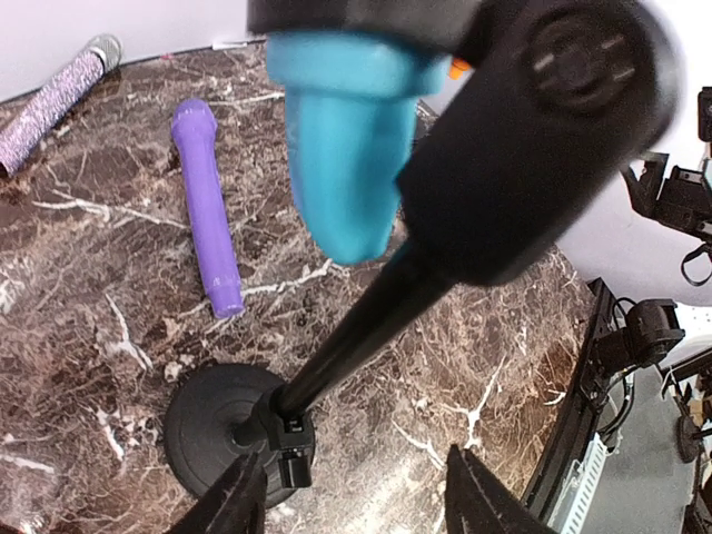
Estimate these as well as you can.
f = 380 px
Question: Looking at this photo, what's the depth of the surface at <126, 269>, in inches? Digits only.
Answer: 11.1

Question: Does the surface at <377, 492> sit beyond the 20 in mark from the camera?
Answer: no

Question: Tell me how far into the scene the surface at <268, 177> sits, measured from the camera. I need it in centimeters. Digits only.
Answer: 40.0

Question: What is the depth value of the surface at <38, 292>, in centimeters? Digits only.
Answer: 23.6

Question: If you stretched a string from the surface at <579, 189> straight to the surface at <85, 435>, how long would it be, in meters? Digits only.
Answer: 0.299

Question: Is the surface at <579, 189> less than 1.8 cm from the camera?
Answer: no

